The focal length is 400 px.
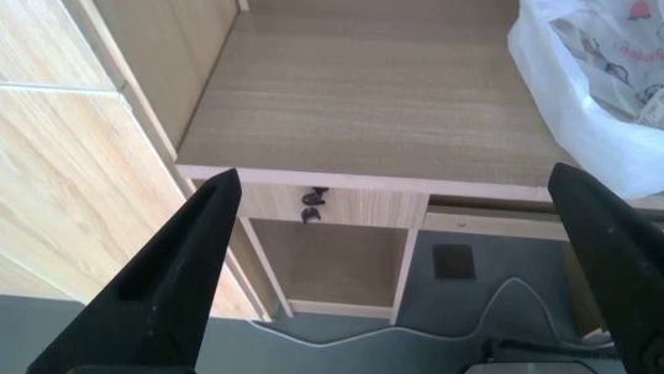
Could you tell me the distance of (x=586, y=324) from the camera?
3.009 feet

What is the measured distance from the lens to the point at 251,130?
0.491 meters

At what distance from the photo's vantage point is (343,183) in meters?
0.455

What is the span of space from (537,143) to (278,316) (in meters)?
0.755

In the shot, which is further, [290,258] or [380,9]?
[290,258]

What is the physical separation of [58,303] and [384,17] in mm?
1077

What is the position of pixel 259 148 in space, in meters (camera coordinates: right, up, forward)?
(-0.081, 0.043, 0.474)

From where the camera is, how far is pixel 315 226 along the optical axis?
3.378 ft

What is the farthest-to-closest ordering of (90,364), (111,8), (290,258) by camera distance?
(290,258) → (111,8) → (90,364)

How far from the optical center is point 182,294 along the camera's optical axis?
0.301 feet

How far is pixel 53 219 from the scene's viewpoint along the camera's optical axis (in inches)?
24.47

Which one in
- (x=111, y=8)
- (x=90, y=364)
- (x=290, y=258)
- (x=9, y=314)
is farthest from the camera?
(x=9, y=314)

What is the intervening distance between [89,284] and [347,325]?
0.564 meters

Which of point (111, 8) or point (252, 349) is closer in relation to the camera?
point (111, 8)

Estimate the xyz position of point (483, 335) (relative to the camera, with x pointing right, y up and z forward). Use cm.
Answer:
(36.6, -35.8, 95.7)

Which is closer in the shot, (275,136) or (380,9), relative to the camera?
(275,136)

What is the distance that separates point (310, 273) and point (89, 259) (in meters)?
0.442

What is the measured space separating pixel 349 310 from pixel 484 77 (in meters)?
0.621

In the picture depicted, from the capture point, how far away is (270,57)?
568mm

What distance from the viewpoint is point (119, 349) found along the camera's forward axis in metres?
0.074

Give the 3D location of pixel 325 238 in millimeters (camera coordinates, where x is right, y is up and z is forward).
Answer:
(-14, -129, 1007)

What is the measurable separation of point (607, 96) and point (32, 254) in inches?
37.21

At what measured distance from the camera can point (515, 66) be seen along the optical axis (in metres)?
0.545
